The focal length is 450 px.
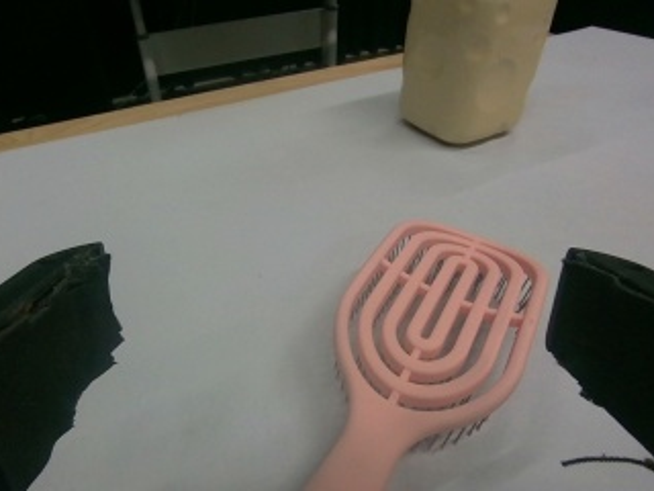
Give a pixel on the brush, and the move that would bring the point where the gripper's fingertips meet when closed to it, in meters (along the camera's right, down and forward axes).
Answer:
(436, 316), offset (0.047, 0.023, 0.082)

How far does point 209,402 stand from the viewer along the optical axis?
0.621ft

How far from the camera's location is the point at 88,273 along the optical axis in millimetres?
76

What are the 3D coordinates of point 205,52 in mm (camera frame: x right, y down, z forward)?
(-473, -750, 1682)

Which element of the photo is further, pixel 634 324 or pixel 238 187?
pixel 238 187

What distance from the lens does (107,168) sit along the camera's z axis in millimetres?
343

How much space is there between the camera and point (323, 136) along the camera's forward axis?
1.276 ft

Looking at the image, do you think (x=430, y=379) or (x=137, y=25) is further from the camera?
(x=137, y=25)

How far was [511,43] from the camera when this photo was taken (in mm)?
328

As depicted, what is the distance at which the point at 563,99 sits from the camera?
45.4 cm

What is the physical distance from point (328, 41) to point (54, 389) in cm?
192.7

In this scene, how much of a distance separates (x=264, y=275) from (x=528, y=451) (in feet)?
0.490

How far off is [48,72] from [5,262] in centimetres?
160.0

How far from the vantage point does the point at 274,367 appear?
205mm

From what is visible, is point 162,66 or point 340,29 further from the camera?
point 340,29

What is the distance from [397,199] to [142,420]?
0.696 feet

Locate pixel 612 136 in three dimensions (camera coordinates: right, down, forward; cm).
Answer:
(23.8, -9.2, 39.2)

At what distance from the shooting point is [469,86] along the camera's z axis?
1.115ft
